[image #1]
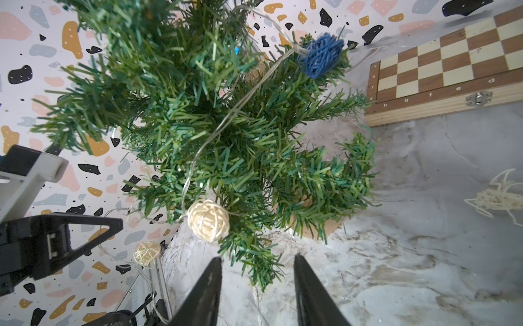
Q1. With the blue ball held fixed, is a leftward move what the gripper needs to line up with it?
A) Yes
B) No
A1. B)

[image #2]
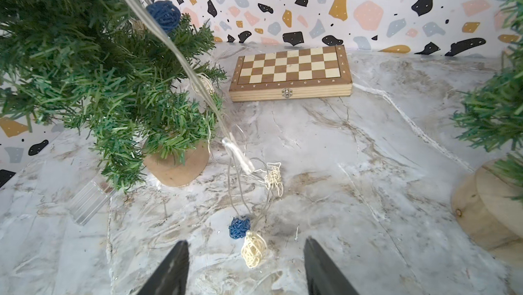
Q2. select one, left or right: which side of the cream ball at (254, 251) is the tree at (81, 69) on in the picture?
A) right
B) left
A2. B)

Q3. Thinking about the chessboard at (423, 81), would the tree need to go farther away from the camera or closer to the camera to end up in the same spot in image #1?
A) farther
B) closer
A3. A)

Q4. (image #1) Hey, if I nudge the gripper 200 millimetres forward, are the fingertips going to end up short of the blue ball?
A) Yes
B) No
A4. B)

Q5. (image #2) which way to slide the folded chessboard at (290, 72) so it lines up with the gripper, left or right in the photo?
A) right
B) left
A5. B)

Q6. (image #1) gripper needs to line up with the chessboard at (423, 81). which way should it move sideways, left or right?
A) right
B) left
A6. A)

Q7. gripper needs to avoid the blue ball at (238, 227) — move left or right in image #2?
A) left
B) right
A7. B)

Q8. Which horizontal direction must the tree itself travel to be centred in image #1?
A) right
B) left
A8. A)

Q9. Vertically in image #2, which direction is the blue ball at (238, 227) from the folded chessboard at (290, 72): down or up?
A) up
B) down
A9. B)

